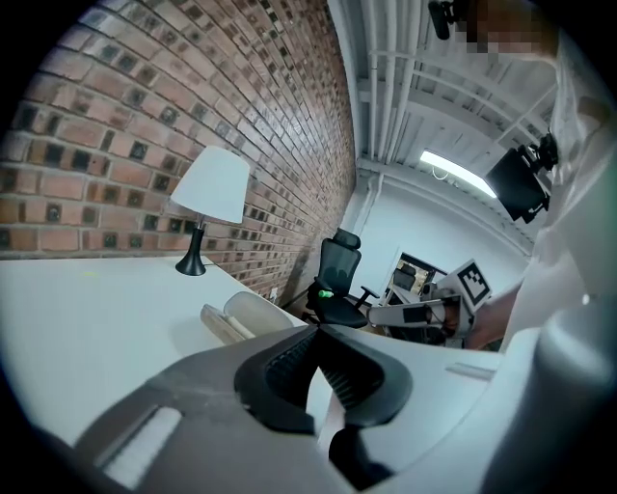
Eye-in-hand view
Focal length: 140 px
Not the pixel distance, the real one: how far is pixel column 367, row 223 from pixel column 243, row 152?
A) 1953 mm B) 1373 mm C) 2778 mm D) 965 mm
C
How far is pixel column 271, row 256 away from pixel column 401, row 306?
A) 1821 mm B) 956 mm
B
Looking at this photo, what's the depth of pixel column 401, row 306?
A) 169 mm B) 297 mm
A
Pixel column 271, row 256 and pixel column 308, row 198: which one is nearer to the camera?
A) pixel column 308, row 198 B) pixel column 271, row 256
B
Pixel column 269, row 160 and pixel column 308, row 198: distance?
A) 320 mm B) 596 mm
B
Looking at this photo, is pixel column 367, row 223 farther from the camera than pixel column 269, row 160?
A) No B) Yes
B
